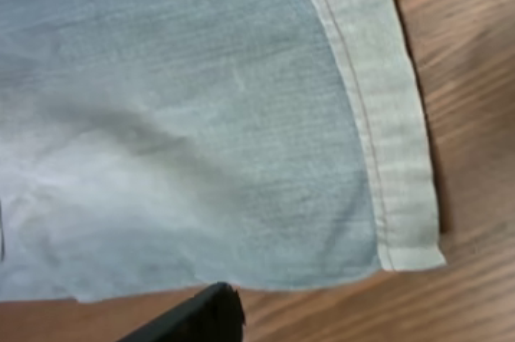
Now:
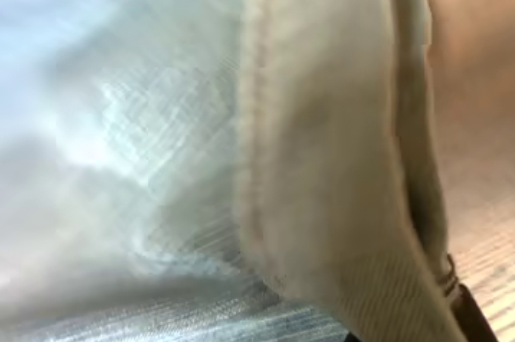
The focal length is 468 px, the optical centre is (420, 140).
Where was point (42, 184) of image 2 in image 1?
[136, 100]
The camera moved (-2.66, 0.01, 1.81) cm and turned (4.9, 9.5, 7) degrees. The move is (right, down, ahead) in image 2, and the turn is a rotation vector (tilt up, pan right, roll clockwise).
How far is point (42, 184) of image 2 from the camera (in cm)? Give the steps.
Same point in image 1: (136, 100)
Lens distortion: too large to triangulate
Depth by eye ≈ 21.3 cm
